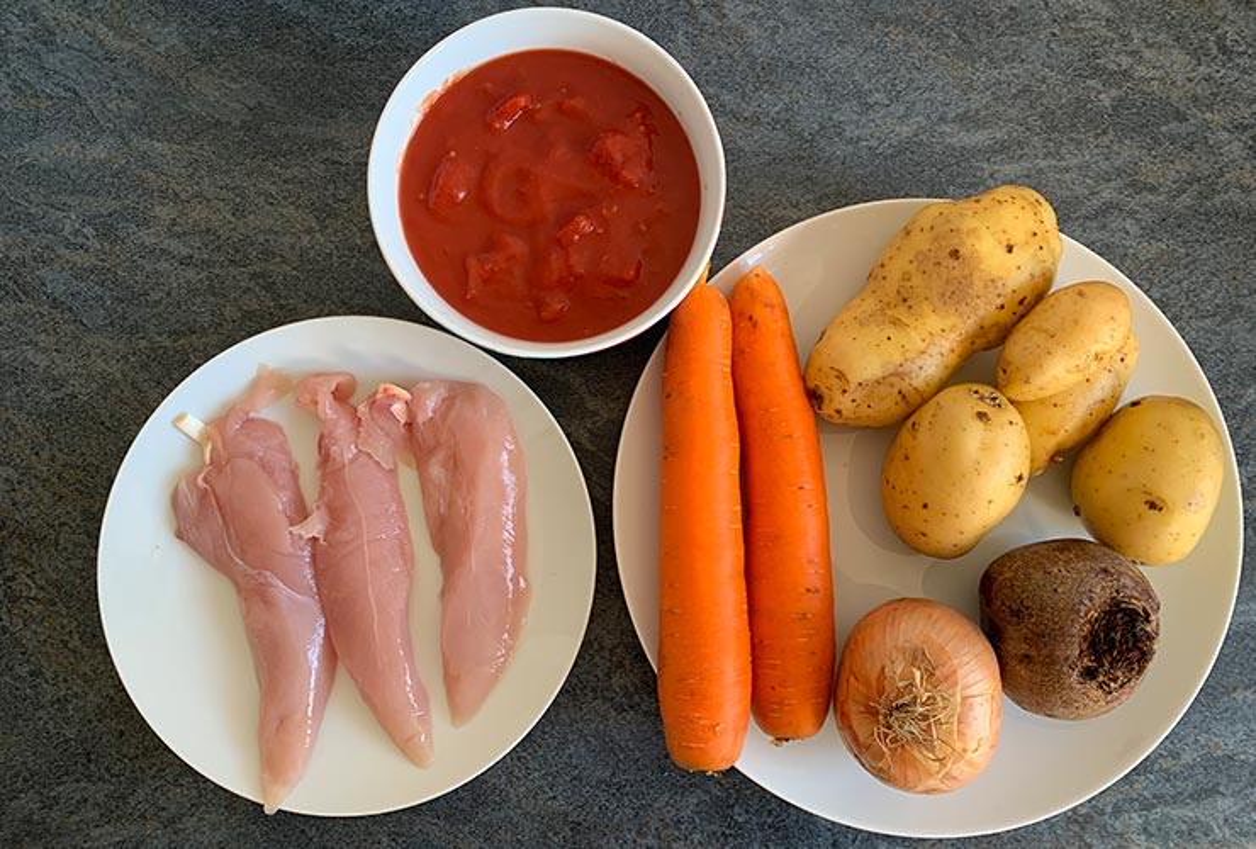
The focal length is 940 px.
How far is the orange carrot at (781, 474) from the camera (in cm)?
39.7
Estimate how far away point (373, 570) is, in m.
0.402
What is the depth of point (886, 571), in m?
0.406
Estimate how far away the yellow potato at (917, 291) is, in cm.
38.2
